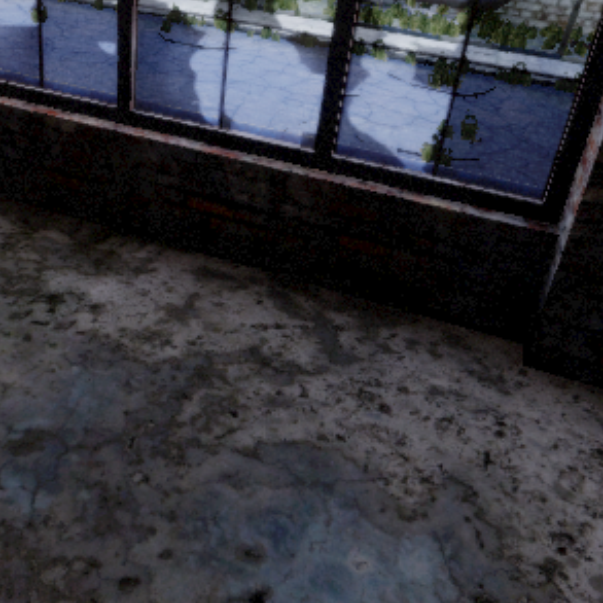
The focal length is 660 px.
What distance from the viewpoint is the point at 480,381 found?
357 centimetres

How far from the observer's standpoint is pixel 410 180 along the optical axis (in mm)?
3673

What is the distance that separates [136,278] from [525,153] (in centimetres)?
798

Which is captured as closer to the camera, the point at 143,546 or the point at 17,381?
the point at 143,546

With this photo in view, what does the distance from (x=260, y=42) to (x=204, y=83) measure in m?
3.81

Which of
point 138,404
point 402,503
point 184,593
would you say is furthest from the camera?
point 138,404

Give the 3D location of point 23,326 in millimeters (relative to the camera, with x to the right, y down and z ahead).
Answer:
(-1439, 113, 3357)

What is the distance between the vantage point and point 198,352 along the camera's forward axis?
3.41 metres

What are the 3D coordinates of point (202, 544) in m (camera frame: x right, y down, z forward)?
(-0.37, 0.85, 2.57)

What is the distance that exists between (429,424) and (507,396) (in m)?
0.51

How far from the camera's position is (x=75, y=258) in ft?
12.9

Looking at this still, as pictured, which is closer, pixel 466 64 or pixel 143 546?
pixel 143 546

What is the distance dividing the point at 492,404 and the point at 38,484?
83.4 inches

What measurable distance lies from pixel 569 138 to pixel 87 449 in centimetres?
270

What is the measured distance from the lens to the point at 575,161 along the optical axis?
3393mm

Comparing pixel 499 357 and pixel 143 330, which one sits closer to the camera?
pixel 143 330

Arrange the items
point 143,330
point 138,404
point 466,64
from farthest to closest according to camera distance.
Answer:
1. point 466,64
2. point 143,330
3. point 138,404

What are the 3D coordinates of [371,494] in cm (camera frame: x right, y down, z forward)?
(27, 75, 288)

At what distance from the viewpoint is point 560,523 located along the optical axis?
115 inches

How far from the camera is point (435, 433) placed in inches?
127

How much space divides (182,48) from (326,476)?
1196 cm

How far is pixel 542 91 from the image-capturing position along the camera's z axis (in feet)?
44.2

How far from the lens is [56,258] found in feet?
12.8
